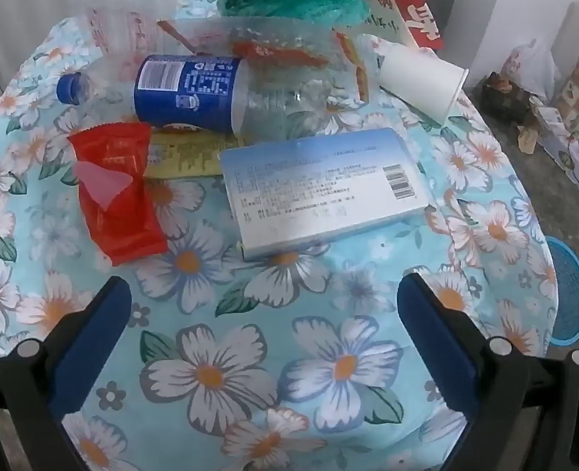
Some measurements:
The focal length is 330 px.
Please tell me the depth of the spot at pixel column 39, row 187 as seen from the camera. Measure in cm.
22.4 centimetres
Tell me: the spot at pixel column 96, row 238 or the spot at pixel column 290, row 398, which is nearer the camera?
the spot at pixel column 290, row 398
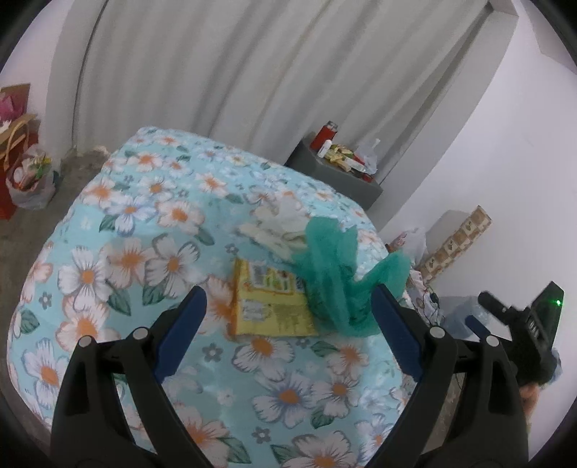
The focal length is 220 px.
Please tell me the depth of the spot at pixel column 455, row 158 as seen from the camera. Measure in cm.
110.1 centimetres
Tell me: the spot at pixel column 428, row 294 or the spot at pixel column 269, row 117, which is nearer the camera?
the spot at pixel column 269, row 117
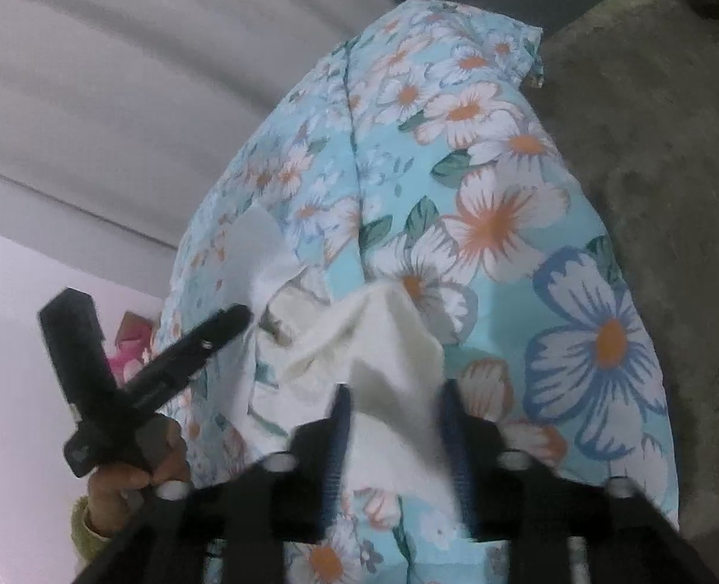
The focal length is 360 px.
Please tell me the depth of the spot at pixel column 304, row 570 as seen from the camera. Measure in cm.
14.8 centimetres
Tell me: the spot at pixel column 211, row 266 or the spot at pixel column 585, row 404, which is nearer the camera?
the spot at pixel column 585, row 404
